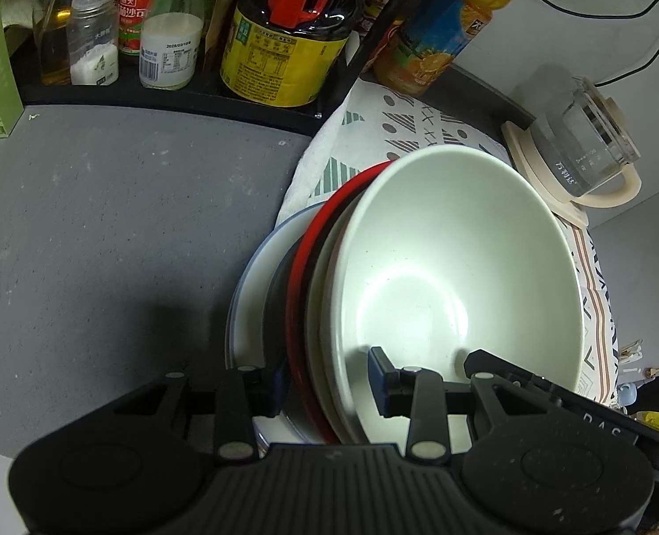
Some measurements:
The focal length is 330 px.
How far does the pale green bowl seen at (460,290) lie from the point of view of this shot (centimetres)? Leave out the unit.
19.9
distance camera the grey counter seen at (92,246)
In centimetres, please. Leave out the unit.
19.4
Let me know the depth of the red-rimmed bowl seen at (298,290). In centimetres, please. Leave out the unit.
12.9
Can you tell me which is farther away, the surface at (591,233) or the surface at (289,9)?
surface at (591,233)
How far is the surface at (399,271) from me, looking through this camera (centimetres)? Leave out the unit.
18.8
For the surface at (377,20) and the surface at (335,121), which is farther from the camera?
surface at (335,121)
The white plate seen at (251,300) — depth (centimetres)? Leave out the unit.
17.8
